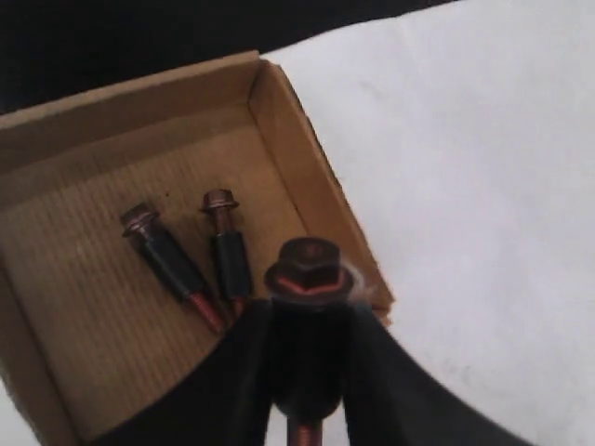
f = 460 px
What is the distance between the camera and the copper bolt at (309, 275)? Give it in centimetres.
Its depth is about 10.2 cm.

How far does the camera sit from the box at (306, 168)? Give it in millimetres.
Looks like 254 mm.

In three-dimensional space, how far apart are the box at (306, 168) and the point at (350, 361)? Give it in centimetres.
Roughly 16.4 cm in a straight line.

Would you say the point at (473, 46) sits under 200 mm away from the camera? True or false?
False

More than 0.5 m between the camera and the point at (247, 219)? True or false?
False

